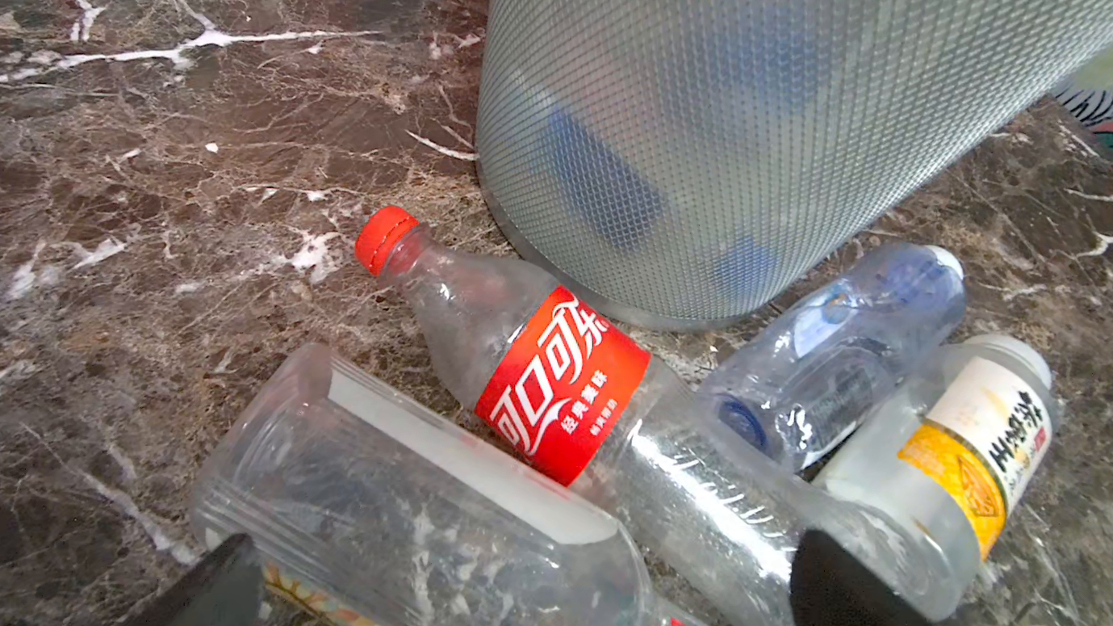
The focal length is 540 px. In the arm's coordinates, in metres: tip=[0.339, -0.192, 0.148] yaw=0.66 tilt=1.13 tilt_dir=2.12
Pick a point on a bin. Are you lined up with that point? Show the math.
Bin: pixel (767, 33)
Going straight down, the gripper lands at: (456, 616)
Offset right in the picture ≈ 0.068 m
Offset up in the picture ≈ 0.125 m
Picture right, in the arm's axes = (cos(yaw), sin(yaw)) = (cos(0.66), sin(0.66)) = (0.790, 0.613)
Picture up, in the arm's axes = (-sin(yaw), cos(yaw)) = (-0.613, 0.790)
Move = offset right * picture right + offset up * picture up = 0.068 * (0.790, 0.613) + 0.125 * (-0.613, 0.790) = (-0.023, 0.140) m
Goal = tip + move = (0.339, -0.192) + (-0.023, 0.140) = (0.316, -0.052) m
Length of the move = sqrt((-0.023)^2 + 0.140^2) = 0.142 m
Lined up (within 0.02 m)? 0.142 >= 0.02, so no
